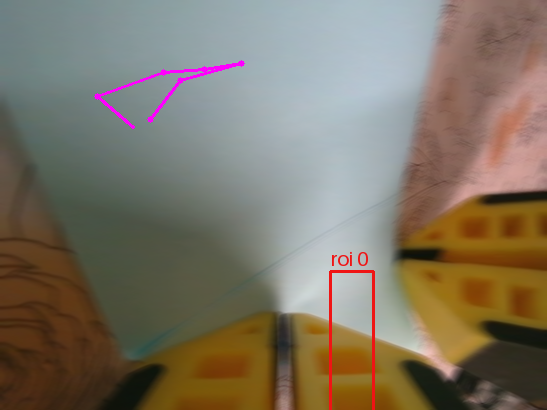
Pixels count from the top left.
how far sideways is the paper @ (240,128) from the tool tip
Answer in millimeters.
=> From here, 9 mm to the left.
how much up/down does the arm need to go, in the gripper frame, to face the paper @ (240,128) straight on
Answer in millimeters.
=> Looks like 57 mm up.
